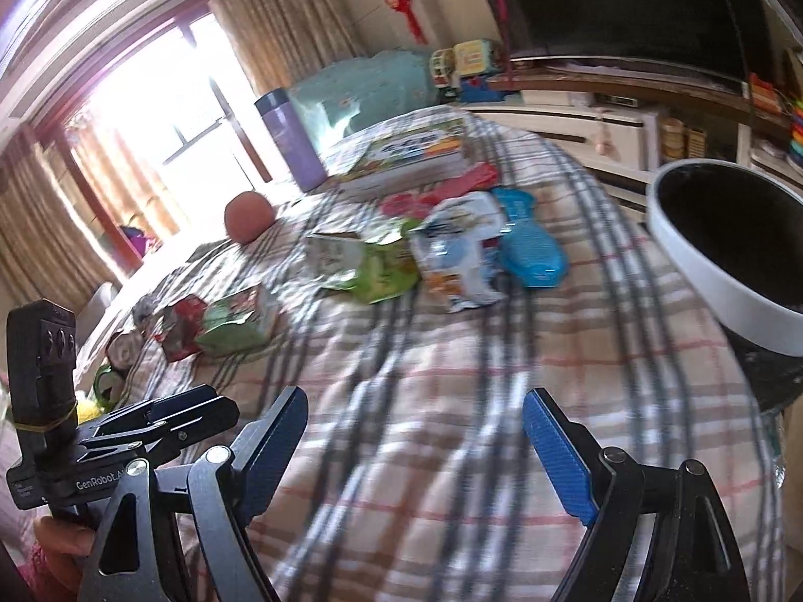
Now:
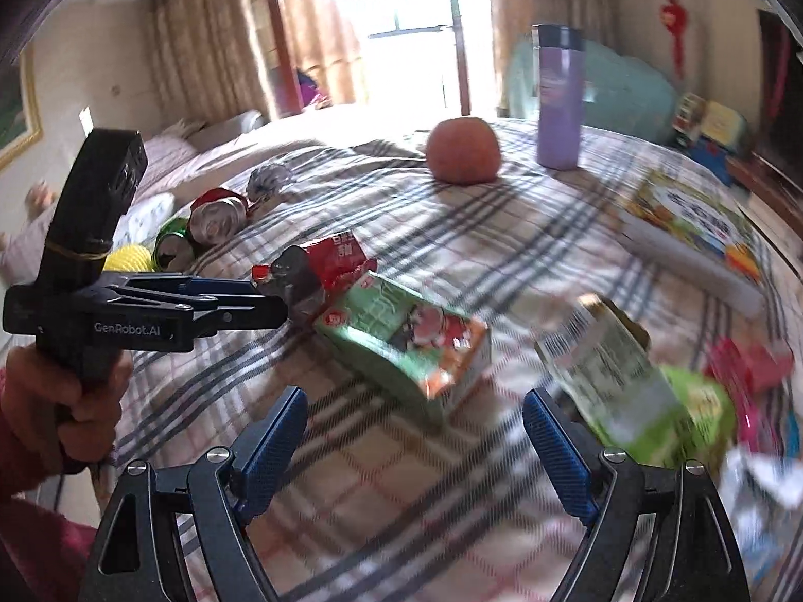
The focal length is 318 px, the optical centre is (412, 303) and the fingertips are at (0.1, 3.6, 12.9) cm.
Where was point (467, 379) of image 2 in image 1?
[267, 313]
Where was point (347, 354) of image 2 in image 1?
[216, 346]
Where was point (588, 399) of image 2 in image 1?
[329, 279]
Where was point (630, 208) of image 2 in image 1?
[345, 179]
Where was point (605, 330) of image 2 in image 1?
[318, 245]
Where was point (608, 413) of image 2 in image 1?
[339, 276]
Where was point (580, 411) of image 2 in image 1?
[326, 287]
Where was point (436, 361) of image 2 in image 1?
[247, 311]
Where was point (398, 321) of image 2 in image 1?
[228, 312]
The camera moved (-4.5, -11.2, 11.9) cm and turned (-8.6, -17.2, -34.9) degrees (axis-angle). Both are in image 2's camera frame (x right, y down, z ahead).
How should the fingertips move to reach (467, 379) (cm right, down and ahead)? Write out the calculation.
Match in image 1: (267, 313)
Lens distortion: too large to triangulate
Depth by eye ≈ 13.6 cm
Right of the camera = (x - centre x) * depth / focal length = (467 - 412) * 13.6 / 318 = 2.4 cm
Down from the camera = (y - centre y) * depth / focal length = (379 - 303) * 13.6 / 318 = 3.3 cm
From the fingertips = (right, down, depth) - fingertips = (2.4, 3.3, 13.6) - (0.1, 3.6, 12.9) = (2.3, -0.3, 0.7) cm
Between the fingers? maybe
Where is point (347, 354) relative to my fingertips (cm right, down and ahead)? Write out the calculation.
Match in image 1: (216, 346)
Lens distortion: too large to triangulate
Depth by eye ≈ 16.0 cm
Right of the camera = (x - centre x) * depth / focal length = (347 - 412) * 16.0 / 318 = -3.3 cm
Down from the camera = (y - centre y) * depth / focal length = (354 - 303) * 16.0 / 318 = 2.6 cm
From the fingertips = (right, down, depth) - fingertips = (-3.3, 2.6, 16.0) - (0.1, 3.6, 12.9) = (-3.4, -1.0, 3.1) cm
Between the fingers? no
